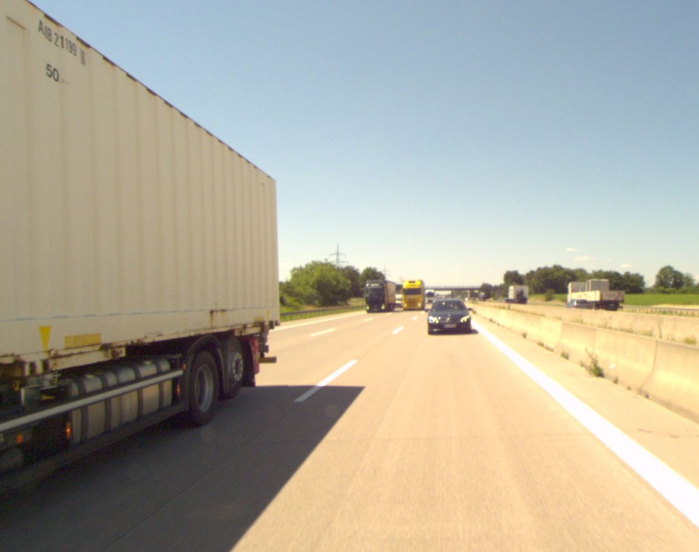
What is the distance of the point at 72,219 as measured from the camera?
5328 millimetres

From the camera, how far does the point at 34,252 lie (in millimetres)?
4908

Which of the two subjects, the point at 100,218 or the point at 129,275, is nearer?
the point at 100,218

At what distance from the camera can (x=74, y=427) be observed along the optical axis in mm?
5296

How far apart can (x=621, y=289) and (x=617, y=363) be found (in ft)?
163

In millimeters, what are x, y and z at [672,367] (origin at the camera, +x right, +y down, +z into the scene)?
(4357, 1218, 7355)

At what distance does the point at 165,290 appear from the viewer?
22.6 feet

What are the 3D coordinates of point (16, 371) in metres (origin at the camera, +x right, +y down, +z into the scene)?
(-2.28, 0.69, 4.57)

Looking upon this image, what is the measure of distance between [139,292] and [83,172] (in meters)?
1.34

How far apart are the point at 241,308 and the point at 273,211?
99.6 inches

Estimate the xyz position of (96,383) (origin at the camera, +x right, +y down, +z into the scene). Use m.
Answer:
(-2.41, 1.08, 6.25)

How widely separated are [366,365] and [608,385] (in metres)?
6.56

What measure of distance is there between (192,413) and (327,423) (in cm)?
171

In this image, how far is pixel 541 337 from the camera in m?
17.8

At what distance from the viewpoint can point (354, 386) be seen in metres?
11.3

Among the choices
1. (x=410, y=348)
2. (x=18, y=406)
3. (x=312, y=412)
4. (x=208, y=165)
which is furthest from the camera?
(x=410, y=348)

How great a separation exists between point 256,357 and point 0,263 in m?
5.77

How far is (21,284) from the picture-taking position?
4.73 meters

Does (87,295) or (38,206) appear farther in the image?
(87,295)

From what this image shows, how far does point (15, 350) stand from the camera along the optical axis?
15.0ft

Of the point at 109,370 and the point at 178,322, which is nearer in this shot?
the point at 109,370

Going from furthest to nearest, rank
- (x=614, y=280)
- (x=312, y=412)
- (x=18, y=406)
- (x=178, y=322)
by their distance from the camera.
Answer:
(x=614, y=280)
(x=312, y=412)
(x=178, y=322)
(x=18, y=406)

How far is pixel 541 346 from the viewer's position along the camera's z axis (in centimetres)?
1690
